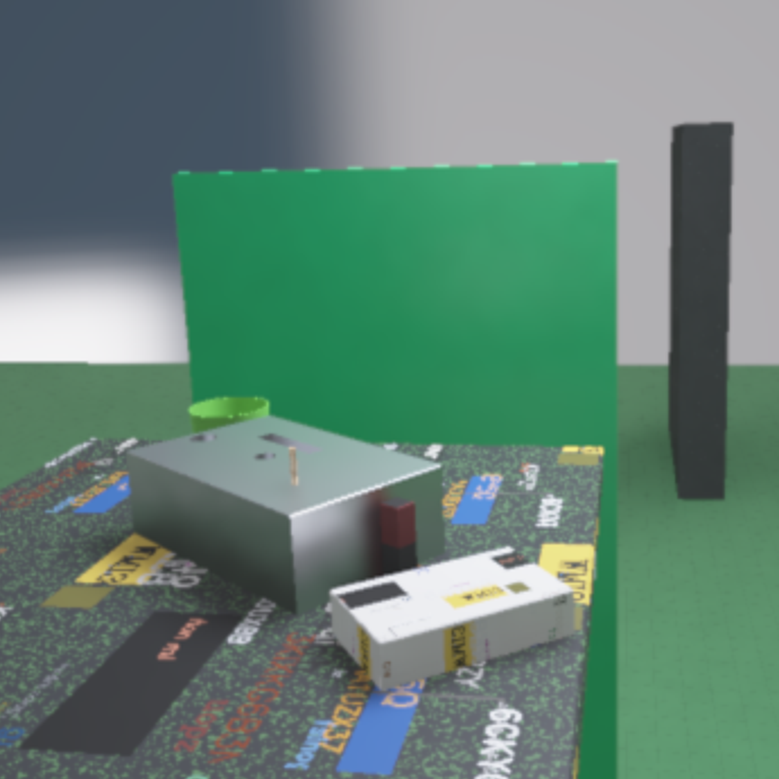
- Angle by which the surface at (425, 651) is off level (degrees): 90 degrees
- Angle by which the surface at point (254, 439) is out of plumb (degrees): 89 degrees
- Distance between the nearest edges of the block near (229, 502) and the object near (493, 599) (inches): 1.4 inches
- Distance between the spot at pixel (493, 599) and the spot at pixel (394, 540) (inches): 4.1 inches
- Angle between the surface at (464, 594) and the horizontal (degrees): 0 degrees
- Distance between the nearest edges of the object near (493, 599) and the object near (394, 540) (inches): 1.5 inches
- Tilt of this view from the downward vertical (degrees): 76 degrees
